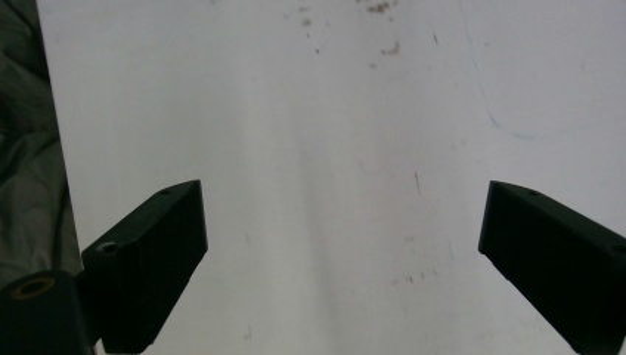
(1) Need the farther of the surface at (555, 207) and the surface at (459, 314) from the camera.
Solution: the surface at (459, 314)
(2) Relative to the camera, is the surface at (301, 176) nearer than the surface at (18, 240)?
Solution: yep
(3) Along the viewing direction, how far away is the surface at (613, 197)?
Solution: 23.3 centimetres
(4) Depth reading at the surface at (532, 39)?
Solution: 23.8 centimetres
(5) How far away does the surface at (363, 253) sit from the point where this was shot?
Solution: 22.4 centimetres
